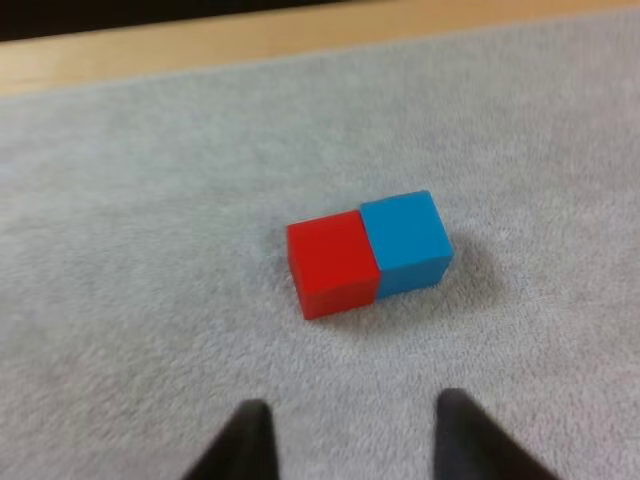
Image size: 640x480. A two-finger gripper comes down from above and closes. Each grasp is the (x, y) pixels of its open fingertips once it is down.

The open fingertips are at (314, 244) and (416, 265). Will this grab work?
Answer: No

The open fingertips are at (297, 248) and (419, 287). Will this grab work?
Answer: No

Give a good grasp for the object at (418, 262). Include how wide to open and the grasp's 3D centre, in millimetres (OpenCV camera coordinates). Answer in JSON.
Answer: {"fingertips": [[341, 204], [390, 332]], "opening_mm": 75, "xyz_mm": [16, 7, 310]}

